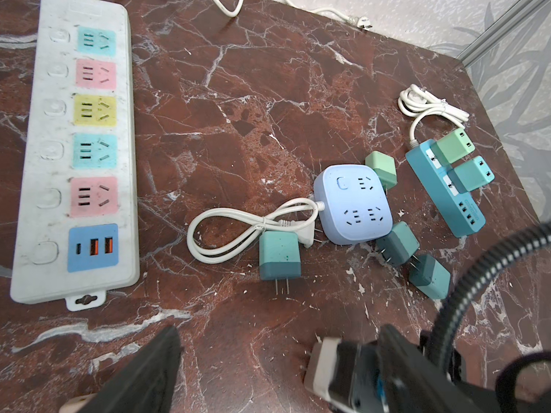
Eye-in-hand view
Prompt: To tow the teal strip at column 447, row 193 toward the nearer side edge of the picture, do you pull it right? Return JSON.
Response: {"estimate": "yes"}

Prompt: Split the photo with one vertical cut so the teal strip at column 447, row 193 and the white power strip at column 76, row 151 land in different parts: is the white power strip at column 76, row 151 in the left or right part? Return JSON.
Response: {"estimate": "left"}

